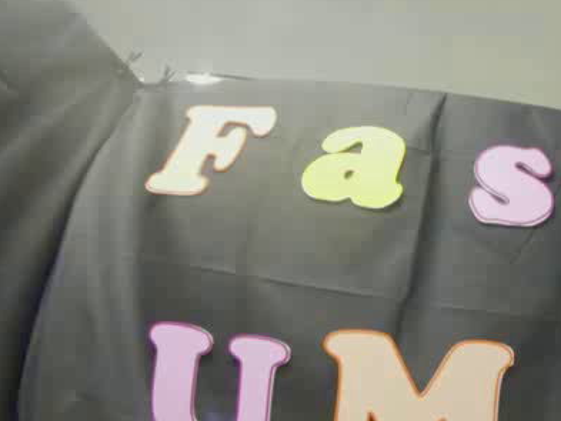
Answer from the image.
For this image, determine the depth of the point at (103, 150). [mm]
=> 1355 mm
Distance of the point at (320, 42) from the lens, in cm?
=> 276.5 cm
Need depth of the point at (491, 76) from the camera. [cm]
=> 261.3 cm
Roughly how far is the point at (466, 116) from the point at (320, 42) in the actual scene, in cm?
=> 182.0 cm
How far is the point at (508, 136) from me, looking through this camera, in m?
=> 1.129 m
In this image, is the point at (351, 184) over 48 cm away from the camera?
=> yes
